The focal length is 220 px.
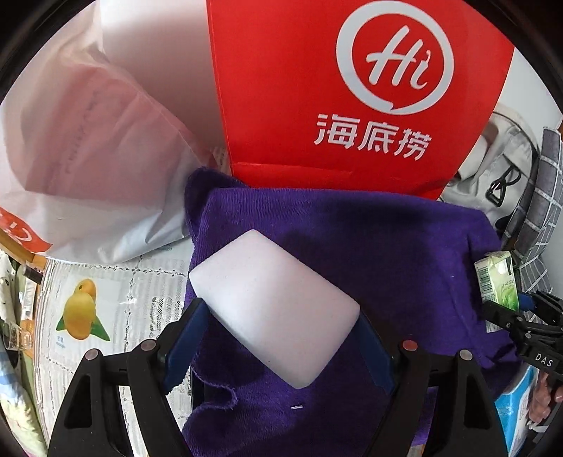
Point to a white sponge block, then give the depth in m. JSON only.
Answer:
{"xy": [273, 309], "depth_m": 0.089}

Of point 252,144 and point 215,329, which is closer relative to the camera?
point 215,329

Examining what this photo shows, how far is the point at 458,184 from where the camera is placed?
0.653 feet

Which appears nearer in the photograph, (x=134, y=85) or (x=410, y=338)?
(x=134, y=85)

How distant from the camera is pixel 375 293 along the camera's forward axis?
0.167m

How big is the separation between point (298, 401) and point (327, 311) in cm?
9.0

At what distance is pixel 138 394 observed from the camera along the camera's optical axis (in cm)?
4.3

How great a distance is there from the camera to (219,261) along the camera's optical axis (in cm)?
10.1

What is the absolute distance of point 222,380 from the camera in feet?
0.359

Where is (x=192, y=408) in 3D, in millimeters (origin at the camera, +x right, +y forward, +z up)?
(-64, 118, -122)

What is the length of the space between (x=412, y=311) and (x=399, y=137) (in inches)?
5.78

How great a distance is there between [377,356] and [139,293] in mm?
183

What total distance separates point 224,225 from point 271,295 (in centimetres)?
8.7

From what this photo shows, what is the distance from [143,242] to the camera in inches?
5.91

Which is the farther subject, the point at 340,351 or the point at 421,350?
the point at 340,351

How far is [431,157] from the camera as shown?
143 millimetres

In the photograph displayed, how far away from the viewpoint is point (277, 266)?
0.320 ft

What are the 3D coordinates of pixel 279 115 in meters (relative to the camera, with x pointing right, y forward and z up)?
(0.001, 0.126, 0.086)
